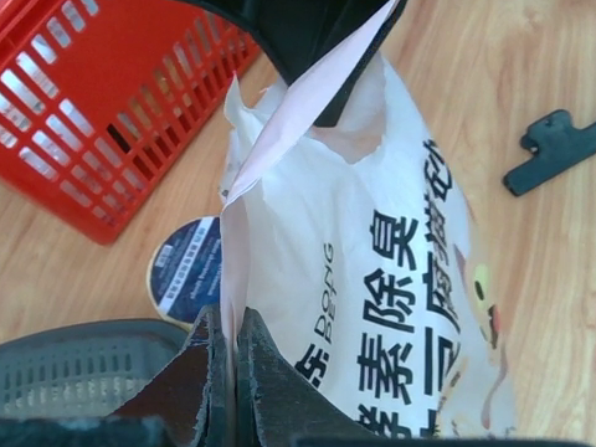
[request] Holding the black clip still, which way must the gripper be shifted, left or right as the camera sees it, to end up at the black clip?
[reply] Right.
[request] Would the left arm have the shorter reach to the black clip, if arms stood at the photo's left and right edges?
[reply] No.
